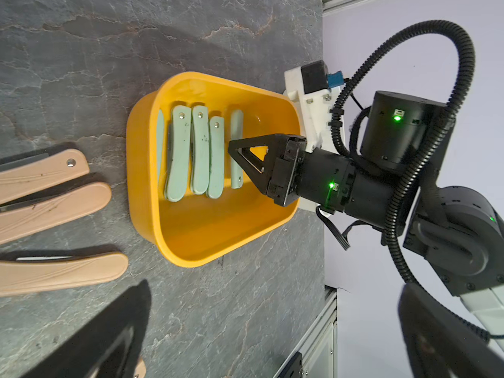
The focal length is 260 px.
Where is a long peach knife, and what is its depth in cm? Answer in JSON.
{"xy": [36, 216], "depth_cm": 18.2}
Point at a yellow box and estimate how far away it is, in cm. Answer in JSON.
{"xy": [196, 229], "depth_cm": 28.8}
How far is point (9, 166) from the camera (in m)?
0.174
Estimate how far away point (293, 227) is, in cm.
50.8
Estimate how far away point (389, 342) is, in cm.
65.4
